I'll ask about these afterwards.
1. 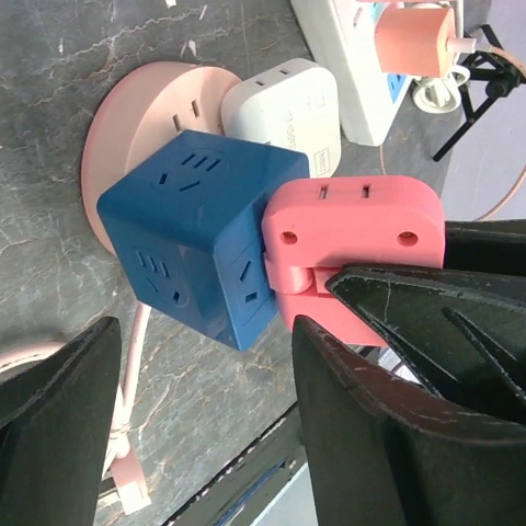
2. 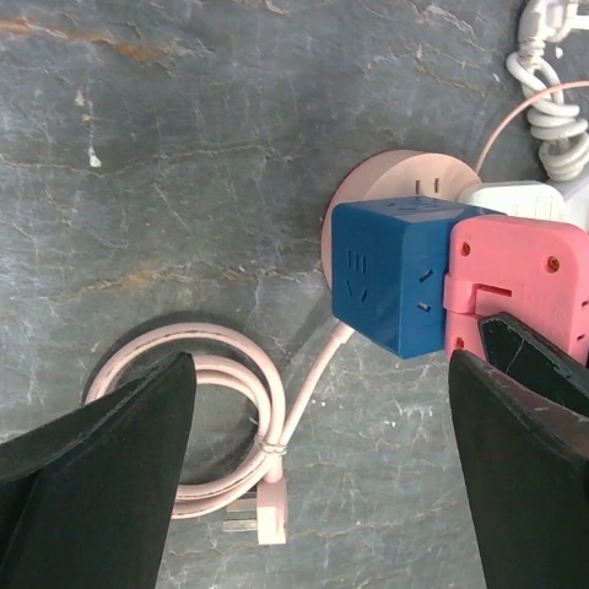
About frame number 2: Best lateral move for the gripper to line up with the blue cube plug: right.
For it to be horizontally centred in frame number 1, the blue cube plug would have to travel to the right.
